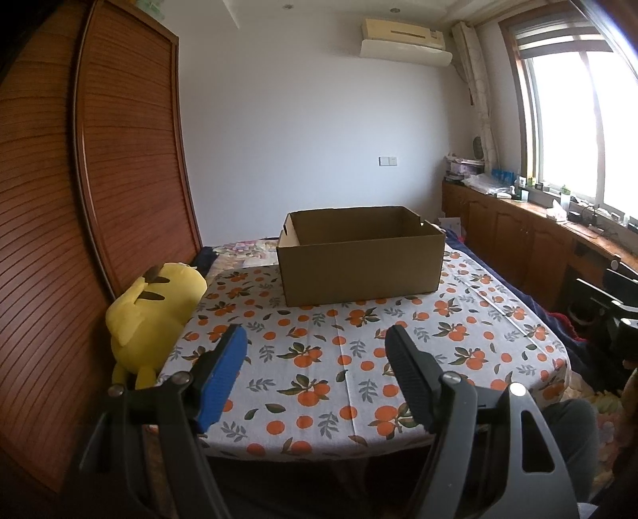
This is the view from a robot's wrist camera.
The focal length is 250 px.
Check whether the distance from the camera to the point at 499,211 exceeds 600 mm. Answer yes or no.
yes
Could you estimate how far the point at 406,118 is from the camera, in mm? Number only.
1857
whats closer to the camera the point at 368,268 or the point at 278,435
point at 278,435
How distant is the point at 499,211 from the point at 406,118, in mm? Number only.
1181
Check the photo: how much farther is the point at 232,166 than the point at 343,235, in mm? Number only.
1351
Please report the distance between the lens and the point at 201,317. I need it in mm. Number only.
437
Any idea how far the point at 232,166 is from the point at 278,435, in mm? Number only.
2180
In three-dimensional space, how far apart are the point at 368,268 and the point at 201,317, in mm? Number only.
330
